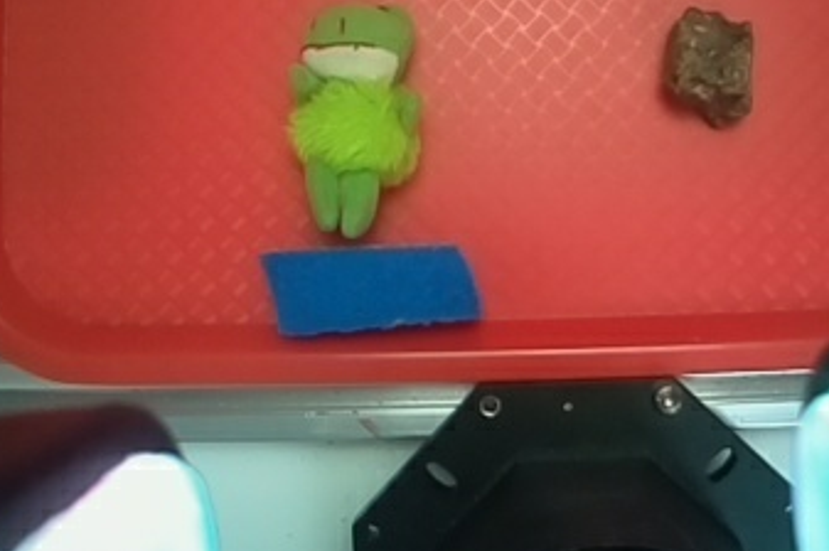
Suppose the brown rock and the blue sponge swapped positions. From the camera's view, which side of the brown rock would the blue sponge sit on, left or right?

Right

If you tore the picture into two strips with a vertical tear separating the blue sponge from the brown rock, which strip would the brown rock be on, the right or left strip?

Right

